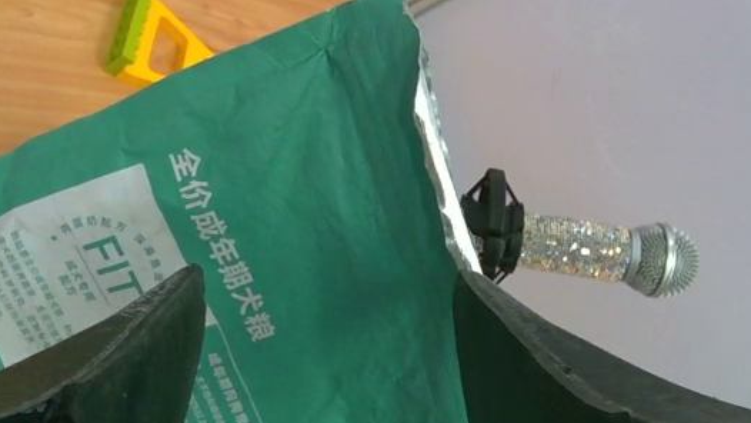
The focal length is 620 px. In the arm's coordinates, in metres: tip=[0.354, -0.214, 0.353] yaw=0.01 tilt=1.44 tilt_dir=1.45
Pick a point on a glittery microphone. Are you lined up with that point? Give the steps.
Glittery microphone: at (644, 257)
Going straight down, the gripper lands at: (296, 293)
Gap right in the picture: about 0.316 m
Gap up in the picture: about 0.115 m
Picture right, in the arm's axes = (cos(yaw), sin(yaw)) = (cos(0.01), sin(0.01)) = (1.000, 0.010)
Picture up, in the arm's axes = (-sin(yaw), cos(yaw)) = (-0.010, 1.000)
Move = gap right * picture right + gap up * picture up = 0.316 * (1.000, 0.010) + 0.115 * (-0.010, 1.000) = (0.315, 0.118) m
New position = tip + move = (0.354, -0.214) + (0.315, 0.118) = (0.669, -0.096) m
Distance to move = sqrt(0.315^2 + 0.118^2) = 0.336 m
Lined up (within 0.02 m)? 0.336 >= 0.02, so no
